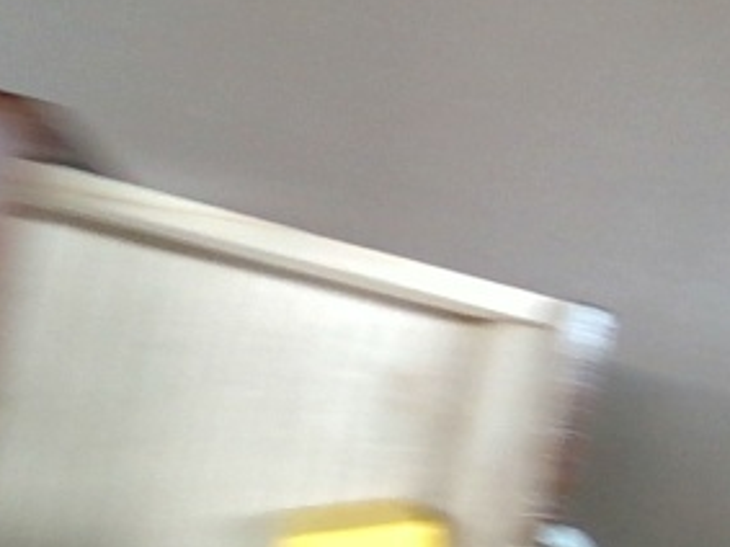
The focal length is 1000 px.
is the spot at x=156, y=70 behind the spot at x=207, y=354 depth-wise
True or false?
true
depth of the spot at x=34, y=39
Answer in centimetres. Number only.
49.3
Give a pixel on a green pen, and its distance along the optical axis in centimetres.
not in this picture
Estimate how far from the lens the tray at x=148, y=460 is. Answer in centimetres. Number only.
36.8
